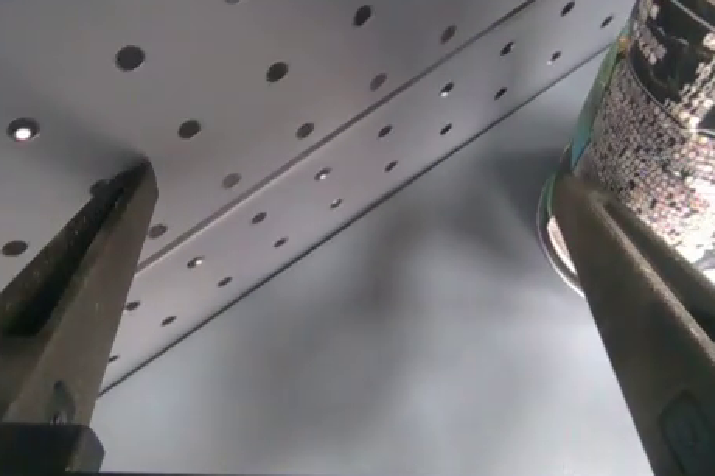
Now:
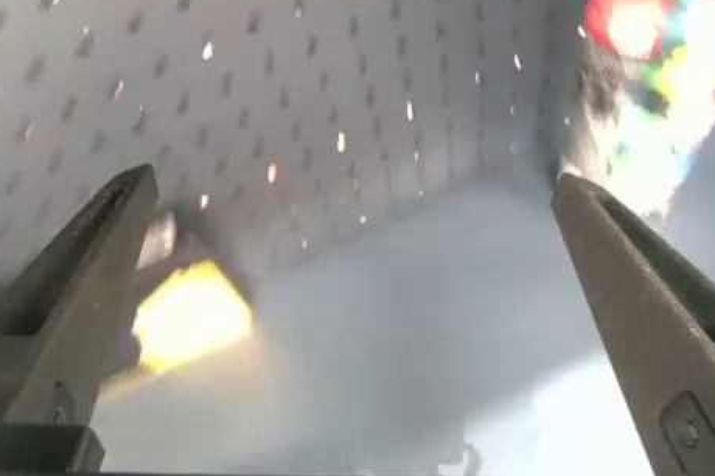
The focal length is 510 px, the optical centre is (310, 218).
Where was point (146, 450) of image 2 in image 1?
out of view
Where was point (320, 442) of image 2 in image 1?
out of view
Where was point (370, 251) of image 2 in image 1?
[209, 364]
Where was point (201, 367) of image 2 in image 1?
out of view
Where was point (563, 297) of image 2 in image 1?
[605, 431]
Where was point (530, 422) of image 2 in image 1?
out of view
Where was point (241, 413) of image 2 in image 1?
out of view
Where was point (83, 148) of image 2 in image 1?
out of view
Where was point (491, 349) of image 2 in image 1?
out of view
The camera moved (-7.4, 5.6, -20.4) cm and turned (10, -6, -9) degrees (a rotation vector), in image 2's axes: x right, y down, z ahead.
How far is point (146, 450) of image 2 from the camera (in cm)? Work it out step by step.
In image 1: out of view, so can't triangulate
Depth ≈ 34.5 cm
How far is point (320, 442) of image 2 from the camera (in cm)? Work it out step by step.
In image 1: out of view, so can't triangulate
Depth ≈ 32.1 cm
